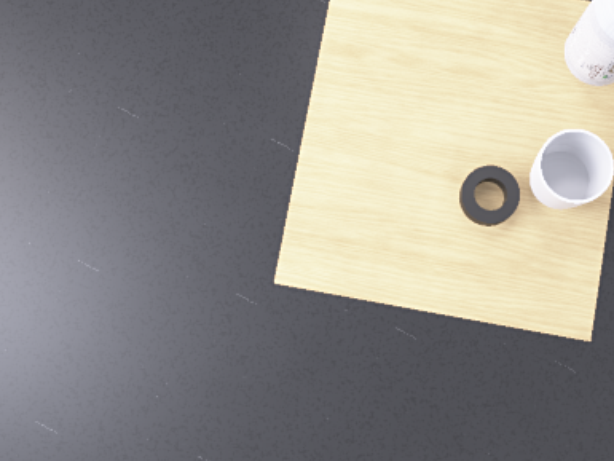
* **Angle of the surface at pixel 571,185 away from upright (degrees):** 90°
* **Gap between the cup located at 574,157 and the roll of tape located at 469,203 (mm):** 14mm
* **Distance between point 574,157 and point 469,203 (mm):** 120mm
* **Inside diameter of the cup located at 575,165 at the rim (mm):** 65mm
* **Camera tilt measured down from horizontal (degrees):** 81°
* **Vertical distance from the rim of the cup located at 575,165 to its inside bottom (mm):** 59mm
